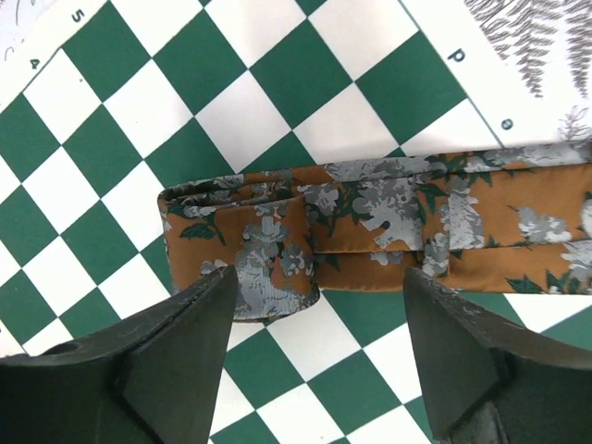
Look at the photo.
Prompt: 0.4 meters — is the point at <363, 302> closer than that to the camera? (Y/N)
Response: Y

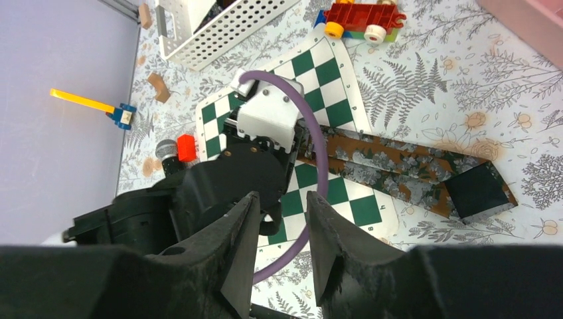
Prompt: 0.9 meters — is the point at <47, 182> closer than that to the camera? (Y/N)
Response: Y

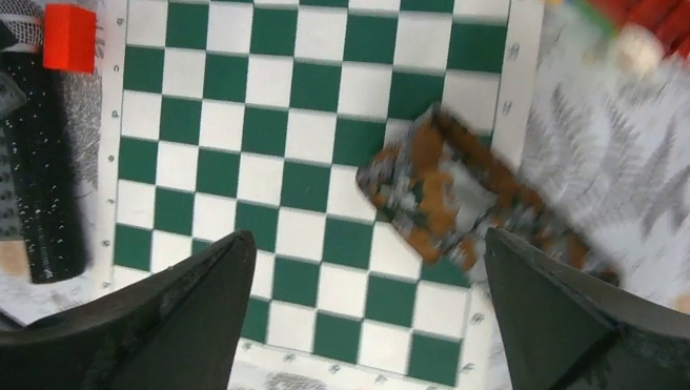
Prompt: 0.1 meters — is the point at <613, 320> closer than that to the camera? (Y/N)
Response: Y

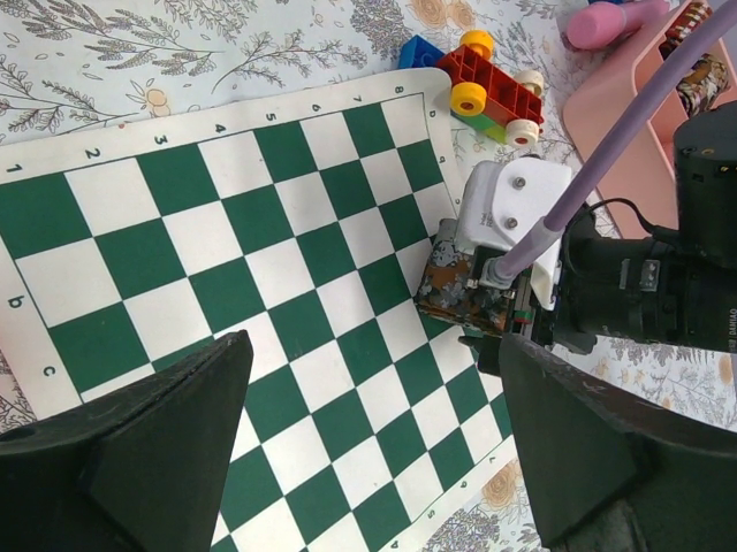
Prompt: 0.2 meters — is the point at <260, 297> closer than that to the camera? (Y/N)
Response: N

